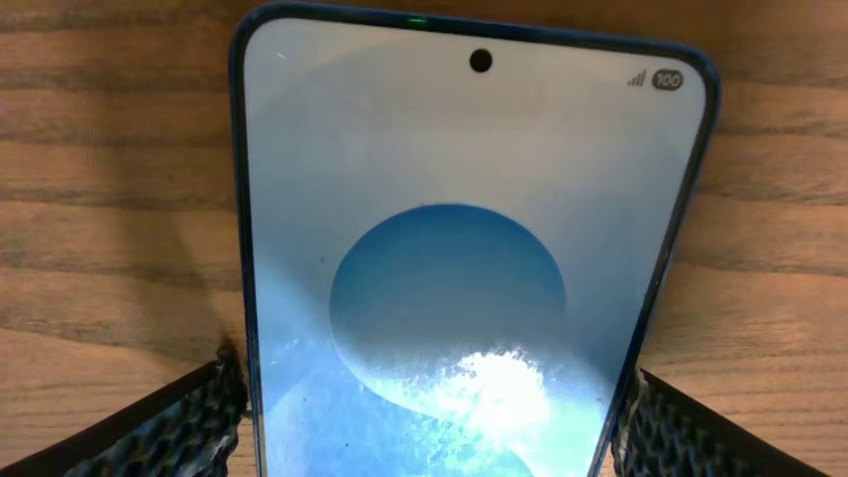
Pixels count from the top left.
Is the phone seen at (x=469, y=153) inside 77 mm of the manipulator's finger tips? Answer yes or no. yes
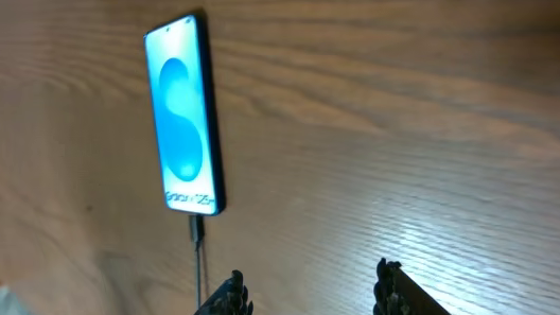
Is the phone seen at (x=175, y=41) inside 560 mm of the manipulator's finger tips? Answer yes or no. yes
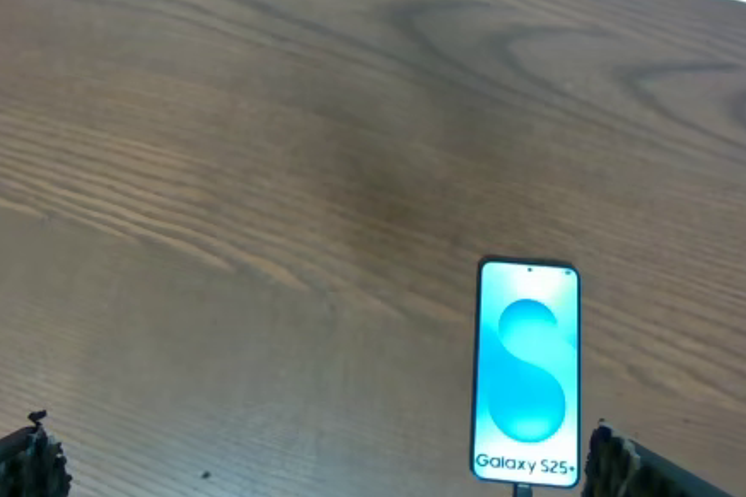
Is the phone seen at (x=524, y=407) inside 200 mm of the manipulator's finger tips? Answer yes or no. no
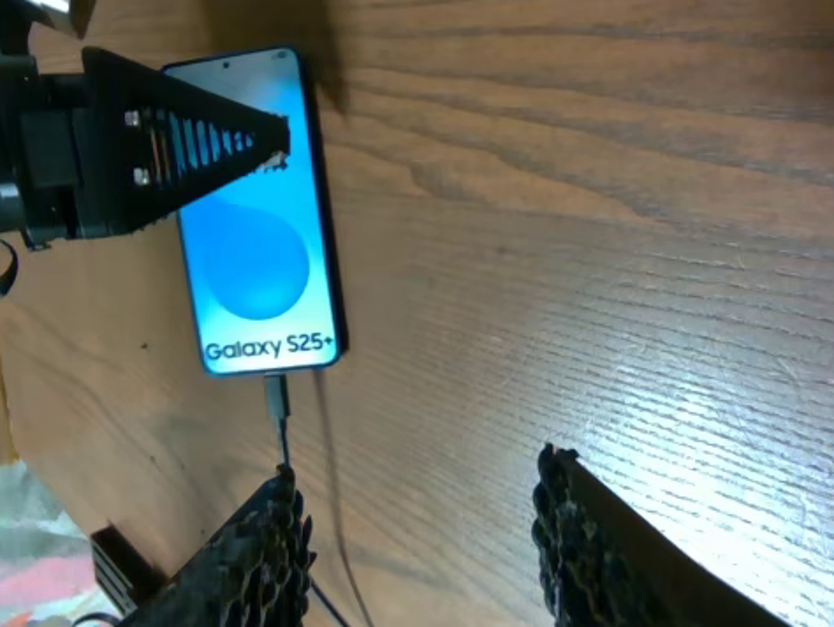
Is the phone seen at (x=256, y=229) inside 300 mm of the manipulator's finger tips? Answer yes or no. yes
